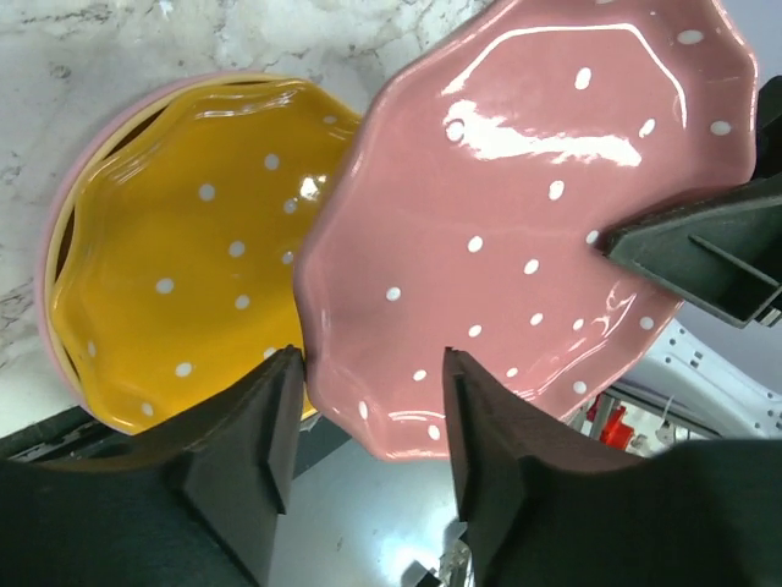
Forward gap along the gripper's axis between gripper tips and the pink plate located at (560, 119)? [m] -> ~0.067 metres
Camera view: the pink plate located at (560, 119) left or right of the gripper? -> Right
